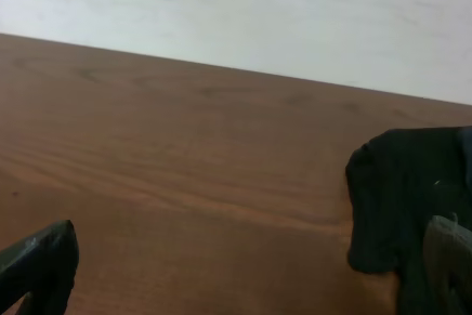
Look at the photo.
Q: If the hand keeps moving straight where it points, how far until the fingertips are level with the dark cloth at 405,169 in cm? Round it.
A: Along the gripper's pointing direction, the dark cloth at 405,169 lies ahead of the fingertips by 22 centimeters.
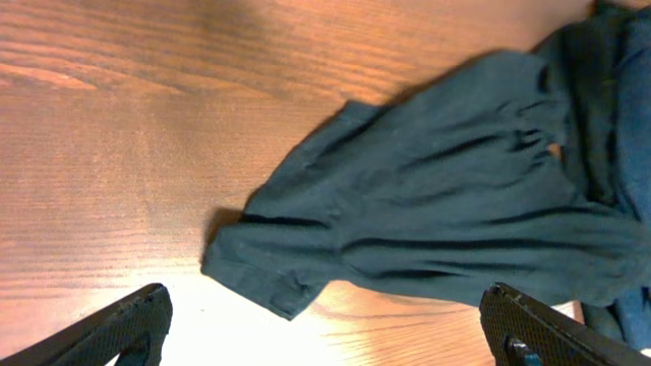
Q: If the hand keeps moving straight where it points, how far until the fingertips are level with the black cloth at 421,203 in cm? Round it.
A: Along the gripper's pointing direction, the black cloth at 421,203 lies ahead of the fingertips by 29 centimeters.
